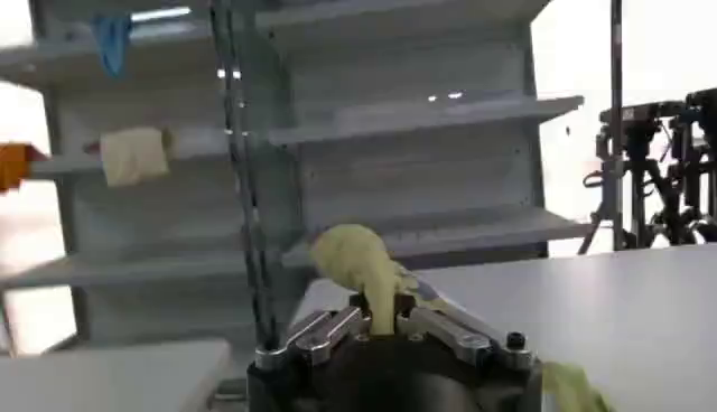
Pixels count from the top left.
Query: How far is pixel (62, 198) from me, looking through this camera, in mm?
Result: Estimated at 1474 mm.
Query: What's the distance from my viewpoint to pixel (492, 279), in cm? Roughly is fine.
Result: The depth is 57 cm.
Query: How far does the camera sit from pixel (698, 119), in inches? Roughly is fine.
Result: Maybe 47 in.
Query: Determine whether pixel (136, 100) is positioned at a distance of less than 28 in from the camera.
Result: nope
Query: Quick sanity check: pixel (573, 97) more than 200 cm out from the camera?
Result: nope
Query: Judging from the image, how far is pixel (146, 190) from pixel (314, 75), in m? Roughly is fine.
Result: Straight line: 0.81 m.
